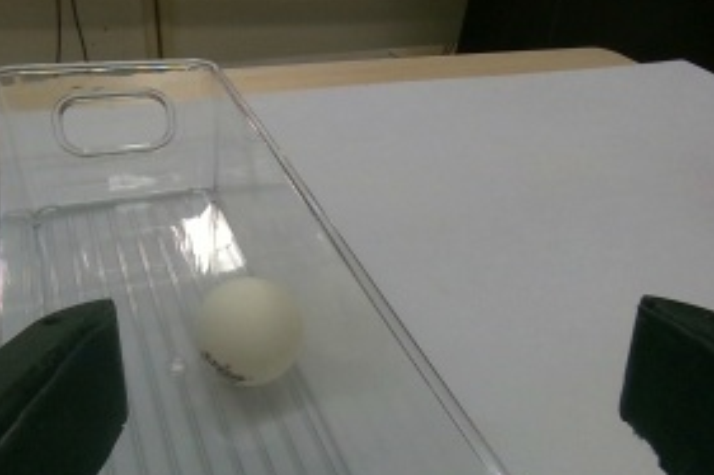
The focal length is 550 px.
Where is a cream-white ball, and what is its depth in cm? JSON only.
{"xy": [250, 331], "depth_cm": 19.4}
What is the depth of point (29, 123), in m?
0.259
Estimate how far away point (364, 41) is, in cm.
169.4
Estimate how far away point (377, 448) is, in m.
0.205
